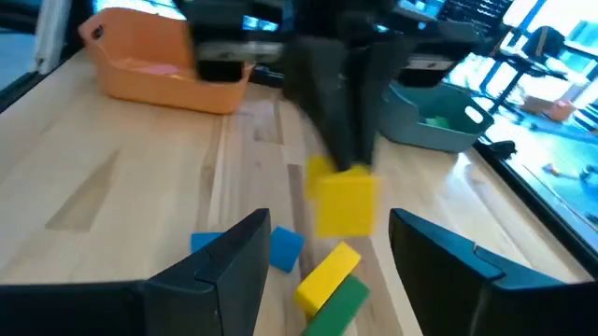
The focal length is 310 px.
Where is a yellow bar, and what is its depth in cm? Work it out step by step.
Position in the image: (316, 288)
Edge pixels: (315, 269), (336, 287)
Size in pixels = √((336 − 315)² + (287 − 269)²) = 28 px
Actual size ≈ 2.4 cm
Distance = focal length × actual size ÷ size in pixels = 310 × 2.4 ÷ 28 = 26.6 cm
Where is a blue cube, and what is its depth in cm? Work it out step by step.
Position in the image: (287, 242)
Edge pixels: (276, 266), (290, 231)
Size in pixels = √((290 − 276)² + (266 − 231)²) = 38 px
Actual size ≈ 3.3 cm
Distance = focal length × actual size ÷ size in pixels = 310 × 3.3 ÷ 38 = 26.9 cm
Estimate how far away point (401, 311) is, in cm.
27.9
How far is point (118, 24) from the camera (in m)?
0.425
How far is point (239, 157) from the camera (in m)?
0.381
